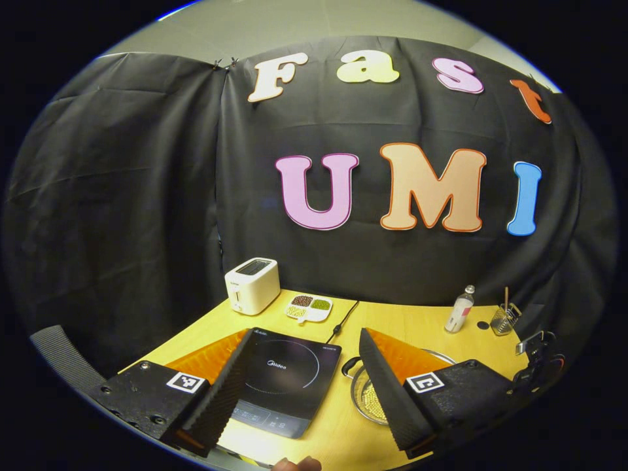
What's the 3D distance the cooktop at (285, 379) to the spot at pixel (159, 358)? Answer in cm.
37.5 centimetres
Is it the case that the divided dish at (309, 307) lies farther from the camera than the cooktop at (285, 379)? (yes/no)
yes
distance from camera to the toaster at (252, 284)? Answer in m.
0.641 metres
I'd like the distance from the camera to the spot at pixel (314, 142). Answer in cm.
67.1 centimetres
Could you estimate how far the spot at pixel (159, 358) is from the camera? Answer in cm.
36.8 centimetres
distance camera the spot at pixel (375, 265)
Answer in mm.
713 millimetres
